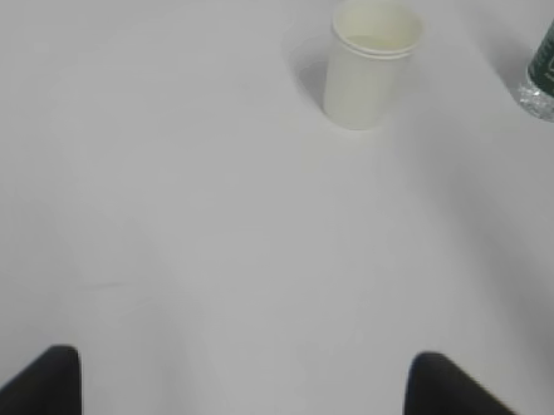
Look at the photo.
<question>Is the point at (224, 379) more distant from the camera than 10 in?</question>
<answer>Yes.</answer>
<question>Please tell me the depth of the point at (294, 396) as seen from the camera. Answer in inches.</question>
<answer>Roughly 14 in.</answer>
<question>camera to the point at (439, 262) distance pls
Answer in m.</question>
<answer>Roughly 0.43 m.</answer>
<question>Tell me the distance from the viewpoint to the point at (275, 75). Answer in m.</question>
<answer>Roughly 0.54 m.</answer>
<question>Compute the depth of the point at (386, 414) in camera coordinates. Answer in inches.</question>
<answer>Roughly 14 in.</answer>
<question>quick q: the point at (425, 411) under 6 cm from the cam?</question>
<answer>No.</answer>
